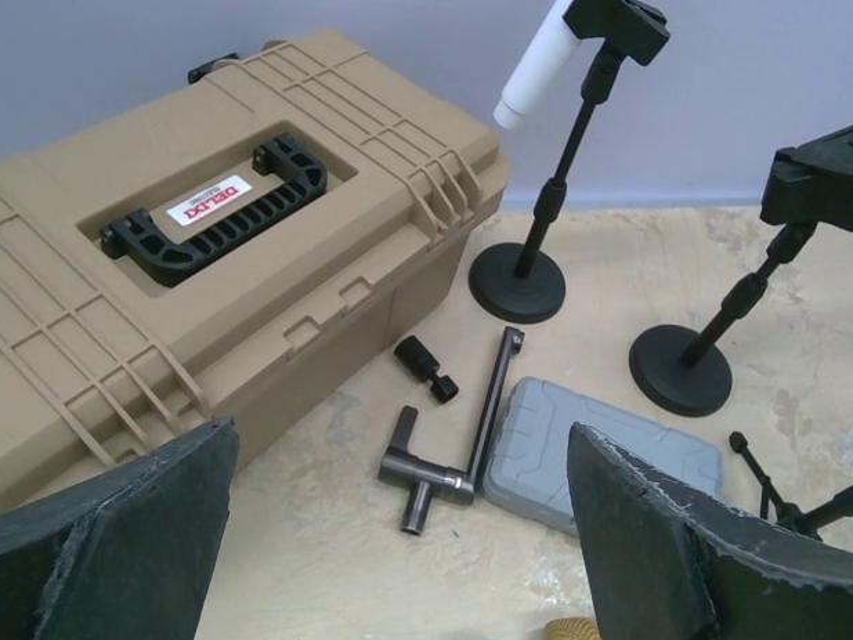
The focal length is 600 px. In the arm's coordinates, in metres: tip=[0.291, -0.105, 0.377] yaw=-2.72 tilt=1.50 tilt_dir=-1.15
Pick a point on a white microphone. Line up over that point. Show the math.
White microphone: at (553, 44)
Spot straight below the gripper: (372, 591)
Gap right in the picture ~ 0.105 m
Gap up in the picture ~ 0.364 m
Picture right, in the arm's axes = (cos(yaw), sin(yaw)) = (cos(-2.72), sin(-2.72)) = (-0.912, -0.409)
Picture up, in the arm's axes = (-sin(yaw), cos(yaw)) = (0.409, -0.912)
Move = gap right * picture right + gap up * picture up = 0.105 * (-0.912, -0.409) + 0.364 * (0.409, -0.912) = (0.053, -0.375) m
Target = tip + move = (0.291, -0.105) + (0.053, -0.375) = (0.344, -0.480) m
Distance to move = sqrt(0.053**2 + (-0.375)**2) = 0.379 m
Lined up to begin with (within 0.02 m)? 0.379 >= 0.02, so no
